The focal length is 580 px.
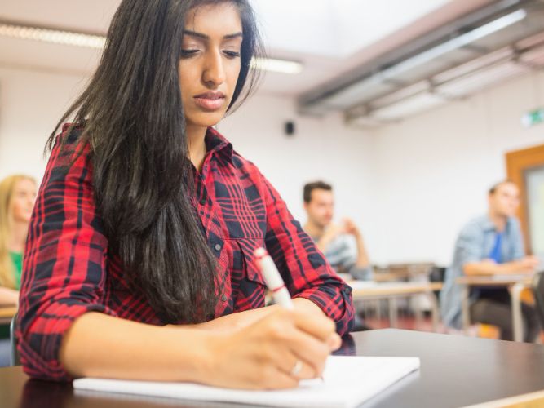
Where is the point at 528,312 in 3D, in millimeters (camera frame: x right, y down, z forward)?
(1695, 715, 3833)

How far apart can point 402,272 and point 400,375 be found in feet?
23.5

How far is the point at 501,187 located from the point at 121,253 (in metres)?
3.81

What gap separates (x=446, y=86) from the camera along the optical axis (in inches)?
286

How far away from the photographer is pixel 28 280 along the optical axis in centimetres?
81

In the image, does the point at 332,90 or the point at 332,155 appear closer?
the point at 332,90

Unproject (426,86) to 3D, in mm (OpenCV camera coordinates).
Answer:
(1927, -1463, 7270)

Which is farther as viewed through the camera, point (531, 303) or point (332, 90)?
point (332, 90)

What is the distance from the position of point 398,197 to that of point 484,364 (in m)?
8.66

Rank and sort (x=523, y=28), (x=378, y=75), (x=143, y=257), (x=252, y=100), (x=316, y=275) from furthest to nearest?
(x=252, y=100) → (x=378, y=75) → (x=523, y=28) → (x=316, y=275) → (x=143, y=257)

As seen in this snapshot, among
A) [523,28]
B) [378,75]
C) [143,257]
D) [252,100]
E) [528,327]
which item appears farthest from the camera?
[252,100]

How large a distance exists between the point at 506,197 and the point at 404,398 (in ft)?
13.0

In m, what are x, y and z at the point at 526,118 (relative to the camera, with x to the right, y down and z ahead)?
(3.06, -1.02, 6.95)

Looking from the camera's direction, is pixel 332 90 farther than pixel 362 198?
No

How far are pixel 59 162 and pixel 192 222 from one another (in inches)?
8.8

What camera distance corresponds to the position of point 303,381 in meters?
0.65

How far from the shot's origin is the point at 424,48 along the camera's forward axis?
20.0 ft

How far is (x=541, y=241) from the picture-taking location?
6.85 m

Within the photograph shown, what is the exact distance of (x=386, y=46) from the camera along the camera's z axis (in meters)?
6.47

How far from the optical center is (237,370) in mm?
608

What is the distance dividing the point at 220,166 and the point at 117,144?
0.89 feet

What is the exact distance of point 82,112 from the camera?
38.9 inches

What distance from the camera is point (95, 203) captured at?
34.9 inches
